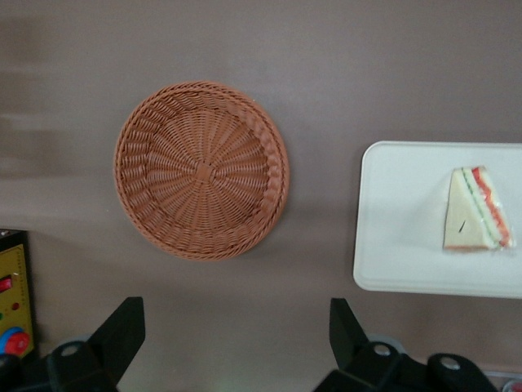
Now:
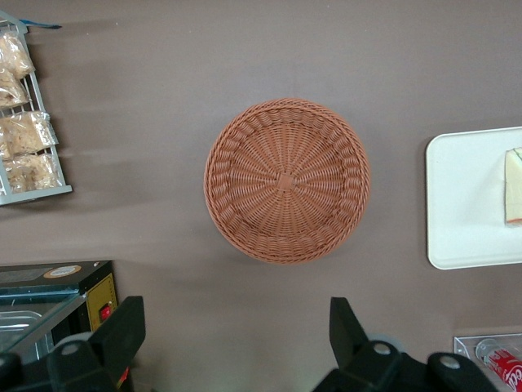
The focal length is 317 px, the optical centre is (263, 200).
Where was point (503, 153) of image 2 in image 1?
[450, 170]
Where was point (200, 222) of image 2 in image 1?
[117, 204]
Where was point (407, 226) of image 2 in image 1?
[334, 237]
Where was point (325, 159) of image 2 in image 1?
[248, 153]
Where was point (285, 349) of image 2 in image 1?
[194, 347]
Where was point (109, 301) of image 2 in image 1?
[14, 273]
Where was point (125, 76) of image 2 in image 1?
[48, 38]
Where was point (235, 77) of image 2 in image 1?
[163, 52]
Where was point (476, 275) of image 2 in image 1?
[405, 301]
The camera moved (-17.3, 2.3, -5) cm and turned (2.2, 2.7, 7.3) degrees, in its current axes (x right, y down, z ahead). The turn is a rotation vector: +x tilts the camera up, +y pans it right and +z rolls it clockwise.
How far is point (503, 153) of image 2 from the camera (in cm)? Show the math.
In image 1: (450, 170)
Lens distortion: small
Without the rotation = (450, 170) rotated by (-2.2, -2.7, -7.3) degrees = (425, 161)
Shift in x = 425 − 503 = -78 px
Pixels from centre = 425 − 263 = 162 px
Depth = (focal length × move right − pixels from centre × move ahead) ÷ shift = (317 × (-17.3) − 162 × (-5)) ÷ (-78) = (-5484.1 − (-810)) ÷ (-78) = -4674.1 ÷ (-78) = 59.9 cm
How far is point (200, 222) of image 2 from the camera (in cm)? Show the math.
In image 1: (117, 204)
Lens distortion: small
Without the rotation = (117, 204) rotated by (-2.2, -2.7, -7.3) degrees = (101, 236)
Shift in x = 101 − 200 = -99 px
Pixels from centre = 101 − 263 = -162 px
Depth = (focal length × move right − pixels from centre × move ahead) ÷ shift = (317 × (-17.3) − (-162) × (-5)) ÷ (-99) = (-5484.1 − 810) ÷ (-99) = -6294.1 ÷ (-99) = 63.6 cm
